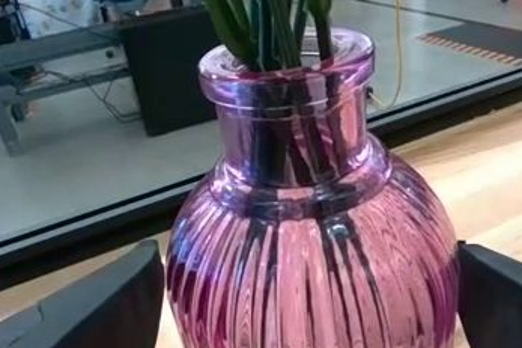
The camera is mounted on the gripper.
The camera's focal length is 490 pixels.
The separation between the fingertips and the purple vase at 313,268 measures 2.4cm.
